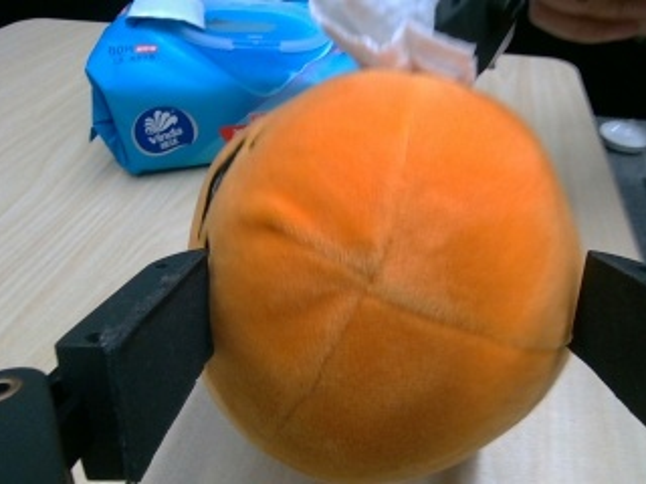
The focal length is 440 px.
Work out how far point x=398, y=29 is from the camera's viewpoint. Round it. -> The depth is 4 in.
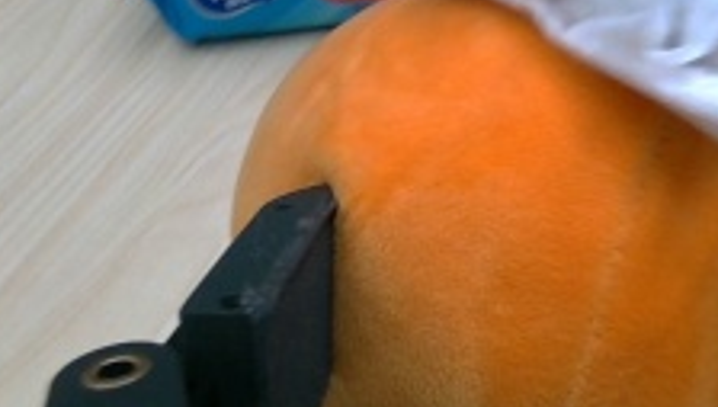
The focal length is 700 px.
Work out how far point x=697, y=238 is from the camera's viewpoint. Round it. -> The depth is 3 in.
